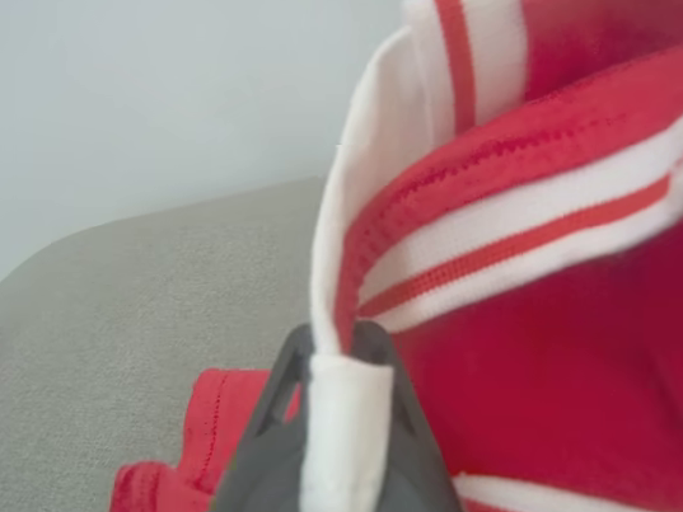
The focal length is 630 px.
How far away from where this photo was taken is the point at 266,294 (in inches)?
14.51

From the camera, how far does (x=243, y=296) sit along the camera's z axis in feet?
1.242

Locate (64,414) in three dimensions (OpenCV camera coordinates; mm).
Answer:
(-168, 96, 370)

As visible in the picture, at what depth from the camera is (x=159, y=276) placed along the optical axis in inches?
18.12

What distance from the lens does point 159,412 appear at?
32.5 cm

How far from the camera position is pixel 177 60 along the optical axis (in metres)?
0.648

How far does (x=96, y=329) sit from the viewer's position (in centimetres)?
44.1

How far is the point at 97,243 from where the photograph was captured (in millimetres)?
605

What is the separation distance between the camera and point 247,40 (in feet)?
1.981

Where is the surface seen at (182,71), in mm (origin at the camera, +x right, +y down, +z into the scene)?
(-161, -186, 655)

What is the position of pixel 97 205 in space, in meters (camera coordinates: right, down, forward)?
(-0.324, -0.067, 0.842)

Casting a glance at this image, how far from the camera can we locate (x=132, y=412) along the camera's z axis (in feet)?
1.109

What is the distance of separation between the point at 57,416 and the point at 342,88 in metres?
0.377
